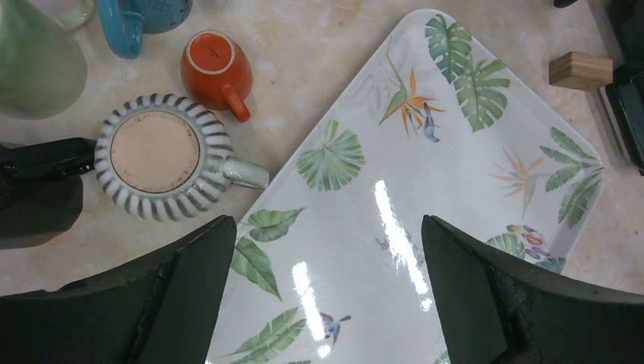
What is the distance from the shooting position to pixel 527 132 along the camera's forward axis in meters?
0.382

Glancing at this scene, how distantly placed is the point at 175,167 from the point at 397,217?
21.3 cm

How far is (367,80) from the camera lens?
1.134 feet

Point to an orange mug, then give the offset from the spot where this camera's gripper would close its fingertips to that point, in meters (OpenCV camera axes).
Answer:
[215,68], offset (-0.091, -0.112, 0.117)

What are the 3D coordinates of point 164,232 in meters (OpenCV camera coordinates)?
(-0.149, 0.046, 0.298)

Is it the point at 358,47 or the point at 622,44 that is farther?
the point at 622,44

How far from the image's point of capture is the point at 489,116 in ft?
1.222

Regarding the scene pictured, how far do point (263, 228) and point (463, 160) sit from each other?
22.6 centimetres

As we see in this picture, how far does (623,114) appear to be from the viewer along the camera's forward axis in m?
0.385

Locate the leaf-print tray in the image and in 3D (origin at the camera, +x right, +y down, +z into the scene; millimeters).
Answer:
[456,189], at (139, 9, 354)

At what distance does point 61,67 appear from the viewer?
26.2cm

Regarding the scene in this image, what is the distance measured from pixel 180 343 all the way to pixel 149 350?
1.8 centimetres

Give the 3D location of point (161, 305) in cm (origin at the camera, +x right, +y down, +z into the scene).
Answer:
(-4.3, 3.2, 8.4)

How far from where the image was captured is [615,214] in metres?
0.404

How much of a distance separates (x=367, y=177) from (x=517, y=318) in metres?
0.262

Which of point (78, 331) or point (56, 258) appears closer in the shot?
point (78, 331)

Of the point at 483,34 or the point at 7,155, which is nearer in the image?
the point at 7,155

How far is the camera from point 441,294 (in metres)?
0.124

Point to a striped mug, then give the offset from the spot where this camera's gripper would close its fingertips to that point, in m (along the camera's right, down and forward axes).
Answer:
(156, 155), offset (-0.120, -0.038, 0.080)

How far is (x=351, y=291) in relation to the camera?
1.053 ft
